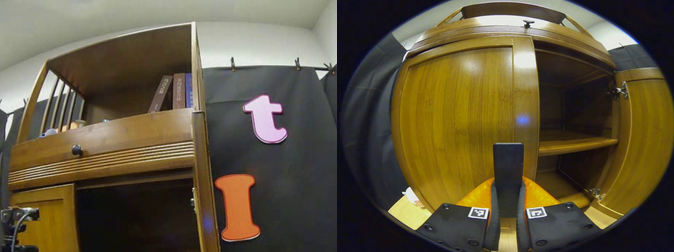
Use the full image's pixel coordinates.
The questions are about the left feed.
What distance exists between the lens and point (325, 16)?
79.08 inches

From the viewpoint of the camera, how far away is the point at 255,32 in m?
2.35

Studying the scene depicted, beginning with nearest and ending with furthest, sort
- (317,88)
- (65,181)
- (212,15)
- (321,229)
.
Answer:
(65,181)
(321,229)
(317,88)
(212,15)

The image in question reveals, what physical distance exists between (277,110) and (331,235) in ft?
2.48

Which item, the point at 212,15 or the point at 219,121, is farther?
the point at 212,15

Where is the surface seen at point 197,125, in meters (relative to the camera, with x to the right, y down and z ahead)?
(0.026, 0.000, 0.212)

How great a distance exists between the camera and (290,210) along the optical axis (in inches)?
33.47

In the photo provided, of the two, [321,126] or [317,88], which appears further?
[317,88]

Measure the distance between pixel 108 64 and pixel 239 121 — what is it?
690 millimetres

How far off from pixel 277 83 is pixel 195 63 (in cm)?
78.8

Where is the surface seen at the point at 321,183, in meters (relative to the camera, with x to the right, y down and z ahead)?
(0.691, 0.273, 0.877)

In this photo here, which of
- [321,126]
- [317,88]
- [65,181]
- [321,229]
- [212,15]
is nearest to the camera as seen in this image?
[65,181]

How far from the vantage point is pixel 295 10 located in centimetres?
217.8

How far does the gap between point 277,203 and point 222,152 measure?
362 mm

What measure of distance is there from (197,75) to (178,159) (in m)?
0.31

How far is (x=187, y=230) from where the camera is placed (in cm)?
80.9

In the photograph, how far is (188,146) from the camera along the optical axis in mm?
507

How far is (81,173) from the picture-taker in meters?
0.54

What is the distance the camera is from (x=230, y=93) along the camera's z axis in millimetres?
1245

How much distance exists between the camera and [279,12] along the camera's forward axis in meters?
2.27

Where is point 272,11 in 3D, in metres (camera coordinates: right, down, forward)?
(1.027, -1.611, 2.283)

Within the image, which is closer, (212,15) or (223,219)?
(223,219)

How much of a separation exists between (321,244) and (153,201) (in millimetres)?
768
